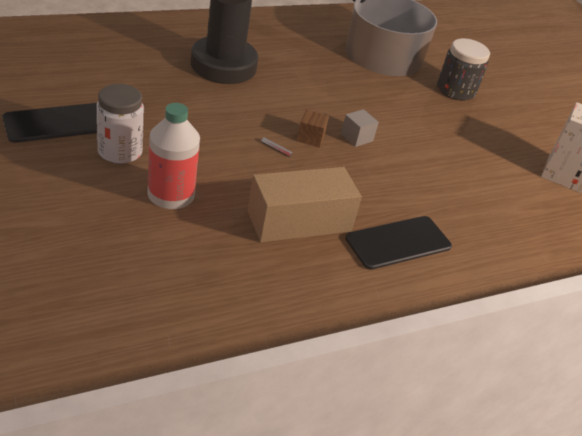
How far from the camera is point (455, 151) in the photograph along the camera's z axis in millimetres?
1282

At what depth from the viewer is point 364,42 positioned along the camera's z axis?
1.42 metres

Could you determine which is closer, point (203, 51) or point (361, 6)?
point (203, 51)

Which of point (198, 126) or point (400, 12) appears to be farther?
point (400, 12)

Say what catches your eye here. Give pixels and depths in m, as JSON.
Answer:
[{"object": "phone", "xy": [397, 242], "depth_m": 1.066}, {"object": "pot", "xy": [388, 44], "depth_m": 1.399}]

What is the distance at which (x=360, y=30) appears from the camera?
141.7 cm

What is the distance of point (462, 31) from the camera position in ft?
5.41

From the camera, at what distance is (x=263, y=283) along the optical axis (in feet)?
3.19

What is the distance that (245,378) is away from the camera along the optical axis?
66.2cm

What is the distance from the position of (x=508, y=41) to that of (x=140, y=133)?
3.134 feet

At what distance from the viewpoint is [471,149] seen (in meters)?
1.30

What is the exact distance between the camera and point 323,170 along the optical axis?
106.4 cm

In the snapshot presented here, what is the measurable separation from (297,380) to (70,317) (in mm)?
331

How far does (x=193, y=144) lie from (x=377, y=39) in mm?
559

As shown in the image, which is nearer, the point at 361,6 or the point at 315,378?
the point at 315,378

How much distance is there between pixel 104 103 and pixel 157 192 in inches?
5.91

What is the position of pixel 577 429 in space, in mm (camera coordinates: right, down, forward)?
(458, 339, 1154)

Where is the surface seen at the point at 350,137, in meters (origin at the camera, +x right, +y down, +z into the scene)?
(0.102, -0.139, 1.247)
